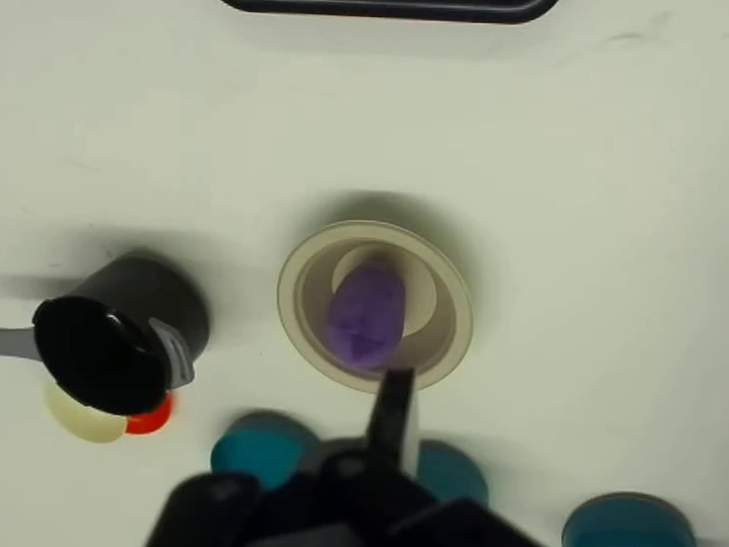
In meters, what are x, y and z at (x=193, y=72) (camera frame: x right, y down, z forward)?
(-0.119, -0.142, 0.545)

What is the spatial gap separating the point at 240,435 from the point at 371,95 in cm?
32.7

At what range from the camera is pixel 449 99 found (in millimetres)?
504

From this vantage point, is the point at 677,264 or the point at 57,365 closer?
the point at 677,264

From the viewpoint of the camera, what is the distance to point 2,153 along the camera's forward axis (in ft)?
2.04

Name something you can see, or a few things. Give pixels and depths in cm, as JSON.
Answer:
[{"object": "plate", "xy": [454, 307], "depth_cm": 55.4}, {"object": "toy", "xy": [367, 315], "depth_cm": 52.9}]

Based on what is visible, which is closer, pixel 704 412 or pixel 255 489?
pixel 255 489

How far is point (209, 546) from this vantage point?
99 millimetres

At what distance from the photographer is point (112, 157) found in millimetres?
598

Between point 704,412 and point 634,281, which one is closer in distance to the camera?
point 634,281

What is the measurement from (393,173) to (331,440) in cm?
25.9

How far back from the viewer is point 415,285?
1.916ft

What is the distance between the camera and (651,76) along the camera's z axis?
45.9 cm

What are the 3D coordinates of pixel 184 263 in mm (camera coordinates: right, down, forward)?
(-147, -8, 632)

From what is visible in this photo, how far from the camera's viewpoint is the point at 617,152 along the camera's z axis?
490mm

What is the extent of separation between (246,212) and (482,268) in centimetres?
19.2

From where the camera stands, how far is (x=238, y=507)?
0.11m

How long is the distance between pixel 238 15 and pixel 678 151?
314 millimetres
